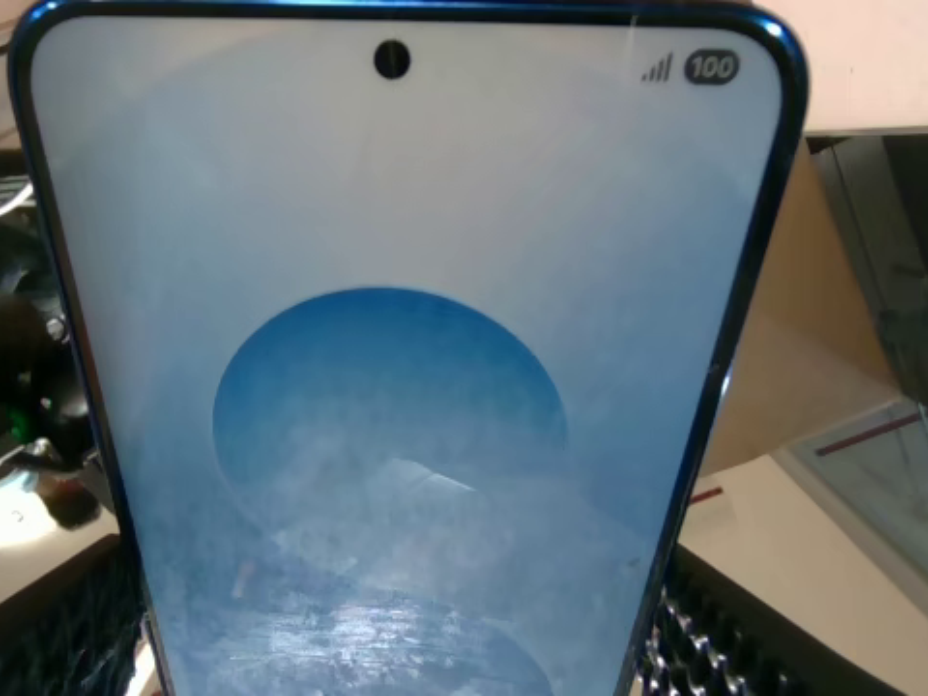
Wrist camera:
In the wrist camera frame, the gripper points at the phone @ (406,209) by going up.
Looking through the camera, the phone is about 2.8 in away.
